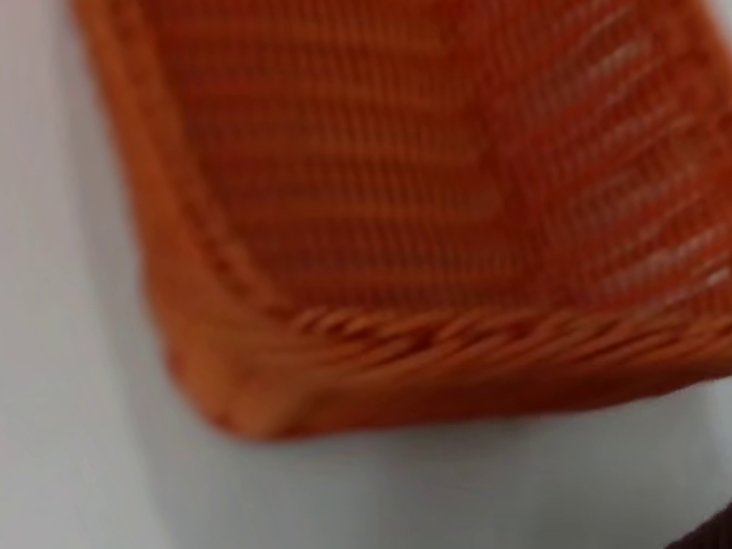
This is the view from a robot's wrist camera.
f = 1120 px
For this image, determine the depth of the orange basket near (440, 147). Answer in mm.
The depth is 400 millimeters.

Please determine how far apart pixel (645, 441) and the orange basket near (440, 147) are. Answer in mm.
They're about 125 millimeters apart.

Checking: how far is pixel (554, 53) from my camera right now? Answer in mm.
410 millimeters or so.

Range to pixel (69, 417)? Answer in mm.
I'd say 297 millimeters.

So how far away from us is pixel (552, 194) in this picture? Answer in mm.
Somewhere near 397 millimeters.

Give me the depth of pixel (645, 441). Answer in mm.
Depth: 381 millimeters.

